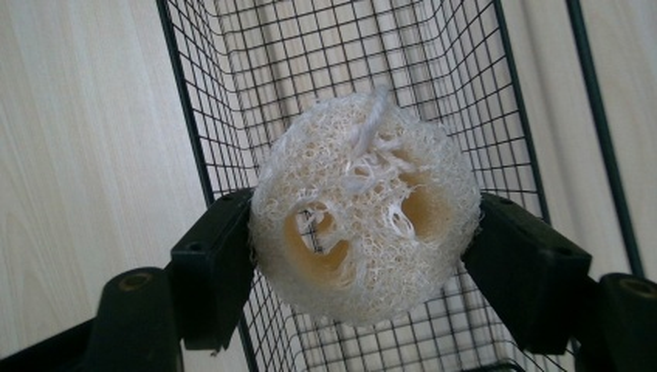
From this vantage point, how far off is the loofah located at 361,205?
Around 7.2 centimetres
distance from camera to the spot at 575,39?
Around 22.2 centimetres
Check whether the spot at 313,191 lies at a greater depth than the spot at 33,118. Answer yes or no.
No
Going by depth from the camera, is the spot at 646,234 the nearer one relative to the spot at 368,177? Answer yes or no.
No
